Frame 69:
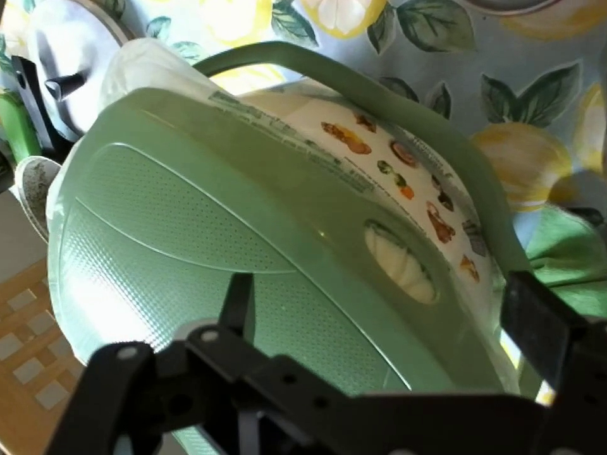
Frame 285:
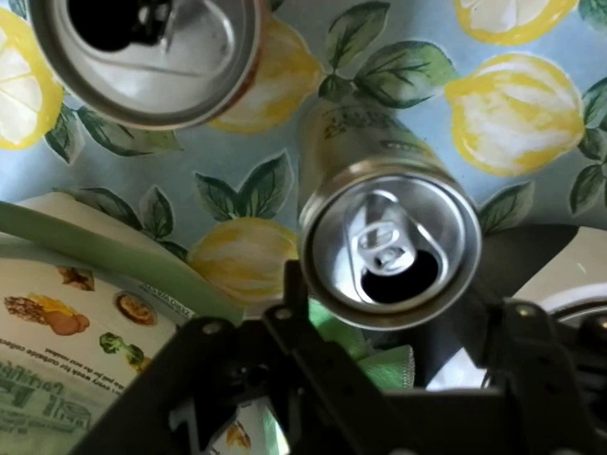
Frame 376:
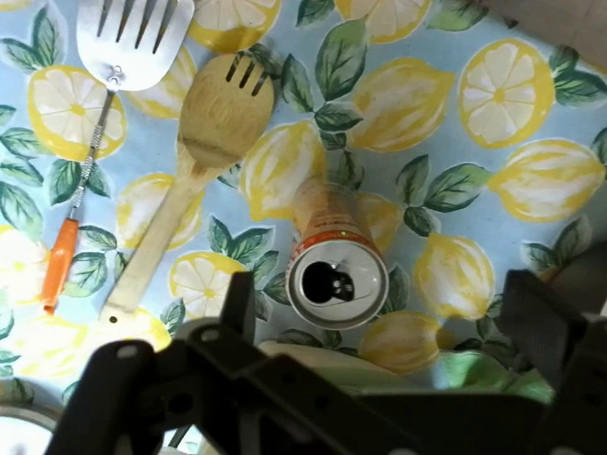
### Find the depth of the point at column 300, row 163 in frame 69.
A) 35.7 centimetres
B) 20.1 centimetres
B)

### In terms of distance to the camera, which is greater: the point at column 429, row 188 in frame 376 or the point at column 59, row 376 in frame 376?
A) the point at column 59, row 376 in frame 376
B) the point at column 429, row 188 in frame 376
A)

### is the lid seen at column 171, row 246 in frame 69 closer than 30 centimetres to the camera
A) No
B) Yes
B)

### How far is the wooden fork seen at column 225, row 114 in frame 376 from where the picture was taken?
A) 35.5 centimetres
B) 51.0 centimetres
A)

